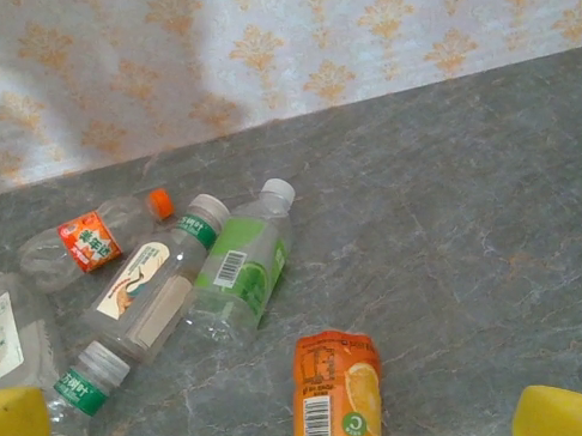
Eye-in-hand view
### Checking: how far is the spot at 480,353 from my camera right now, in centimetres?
around 35.7 centimetres

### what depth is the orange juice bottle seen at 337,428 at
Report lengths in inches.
around 11.3 inches

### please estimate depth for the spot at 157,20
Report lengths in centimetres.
around 48.1 centimetres

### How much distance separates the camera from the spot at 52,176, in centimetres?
around 61.1 centimetres

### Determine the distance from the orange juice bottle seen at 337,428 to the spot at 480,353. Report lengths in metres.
around 0.139 metres

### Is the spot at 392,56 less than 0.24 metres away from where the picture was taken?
no

